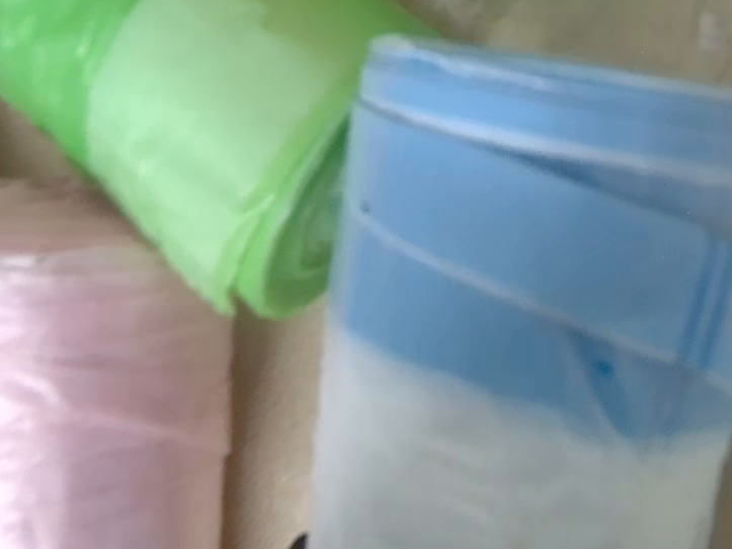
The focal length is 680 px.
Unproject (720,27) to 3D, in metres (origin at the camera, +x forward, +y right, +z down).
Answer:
(0.091, 0.052, -0.034)

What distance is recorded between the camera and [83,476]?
0.107m

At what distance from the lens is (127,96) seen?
0.092 m

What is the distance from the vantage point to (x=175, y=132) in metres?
0.089

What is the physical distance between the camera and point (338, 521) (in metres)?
0.079

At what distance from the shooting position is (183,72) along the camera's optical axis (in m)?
0.088

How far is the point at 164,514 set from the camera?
0.117 meters

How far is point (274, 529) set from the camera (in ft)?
0.480

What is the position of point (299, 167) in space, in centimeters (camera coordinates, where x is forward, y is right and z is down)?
(8.2, -0.7, -1.2)

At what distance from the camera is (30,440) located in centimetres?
10.4

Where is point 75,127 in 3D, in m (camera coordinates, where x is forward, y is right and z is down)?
(0.099, -0.039, -0.019)

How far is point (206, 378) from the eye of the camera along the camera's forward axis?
0.118 meters
